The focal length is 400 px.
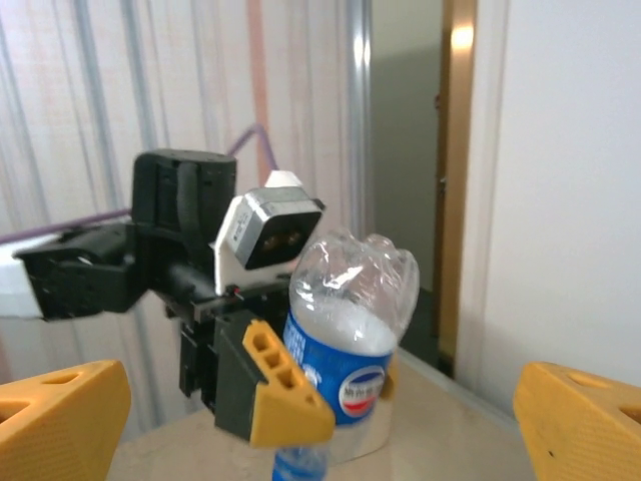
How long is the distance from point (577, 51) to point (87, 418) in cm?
74.5

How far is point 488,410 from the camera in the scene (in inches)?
30.24

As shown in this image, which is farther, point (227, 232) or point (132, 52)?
point (132, 52)

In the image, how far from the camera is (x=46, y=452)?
2.71 inches

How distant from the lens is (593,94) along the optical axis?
583 mm

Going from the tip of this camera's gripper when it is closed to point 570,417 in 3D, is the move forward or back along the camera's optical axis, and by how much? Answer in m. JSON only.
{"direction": "back", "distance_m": 0.019}

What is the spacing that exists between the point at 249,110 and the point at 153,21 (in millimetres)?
224

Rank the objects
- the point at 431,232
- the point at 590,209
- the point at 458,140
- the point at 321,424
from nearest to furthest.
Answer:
the point at 321,424, the point at 590,209, the point at 458,140, the point at 431,232

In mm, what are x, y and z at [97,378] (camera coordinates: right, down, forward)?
(-47, 30, 83)

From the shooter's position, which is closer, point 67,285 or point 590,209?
point 67,285

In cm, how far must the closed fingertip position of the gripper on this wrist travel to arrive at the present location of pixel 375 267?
10.3

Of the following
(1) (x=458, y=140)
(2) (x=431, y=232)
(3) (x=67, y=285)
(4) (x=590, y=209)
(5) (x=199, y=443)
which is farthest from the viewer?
(2) (x=431, y=232)

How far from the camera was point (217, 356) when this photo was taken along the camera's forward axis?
21.4cm

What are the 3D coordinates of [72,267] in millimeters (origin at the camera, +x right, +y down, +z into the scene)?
(-173, 20, 275)

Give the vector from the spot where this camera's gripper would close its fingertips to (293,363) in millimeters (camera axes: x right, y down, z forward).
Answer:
(-13, 28, 101)

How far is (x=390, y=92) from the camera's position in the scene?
9.679ft

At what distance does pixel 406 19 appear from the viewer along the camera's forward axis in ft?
8.81

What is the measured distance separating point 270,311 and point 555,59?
643 millimetres

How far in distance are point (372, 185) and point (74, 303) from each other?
78.0 cm

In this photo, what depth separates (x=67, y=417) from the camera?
0.243ft

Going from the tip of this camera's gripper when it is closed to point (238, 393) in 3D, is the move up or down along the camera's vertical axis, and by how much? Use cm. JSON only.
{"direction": "down", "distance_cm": 4.2}

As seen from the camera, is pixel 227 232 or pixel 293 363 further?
pixel 227 232

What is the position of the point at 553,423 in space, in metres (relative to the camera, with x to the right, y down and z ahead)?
(0.048, 0.038, 0.080)

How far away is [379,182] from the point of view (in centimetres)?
328.0

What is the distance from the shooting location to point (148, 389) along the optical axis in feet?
2.66

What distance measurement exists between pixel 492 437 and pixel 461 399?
105 millimetres

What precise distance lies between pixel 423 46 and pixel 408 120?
491 millimetres
